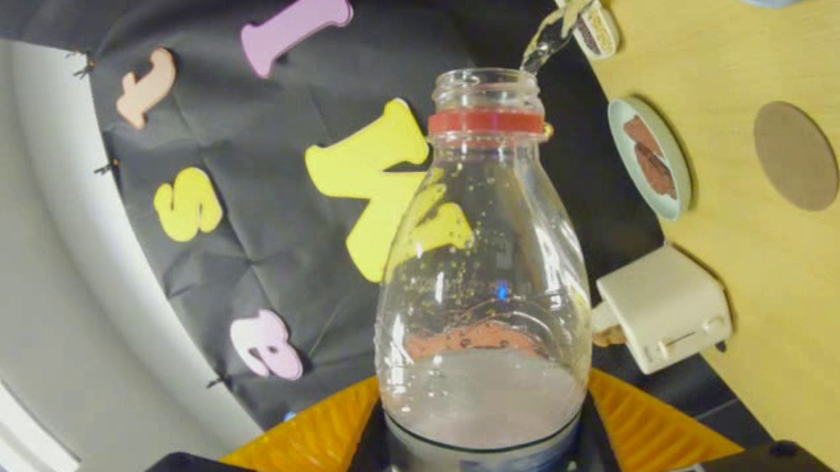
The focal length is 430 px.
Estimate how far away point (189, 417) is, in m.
1.195
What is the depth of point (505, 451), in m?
0.092
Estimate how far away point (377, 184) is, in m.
0.884
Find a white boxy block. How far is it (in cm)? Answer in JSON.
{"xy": [663, 308], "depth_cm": 53.0}
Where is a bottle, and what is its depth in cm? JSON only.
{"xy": [485, 295], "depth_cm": 9.6}
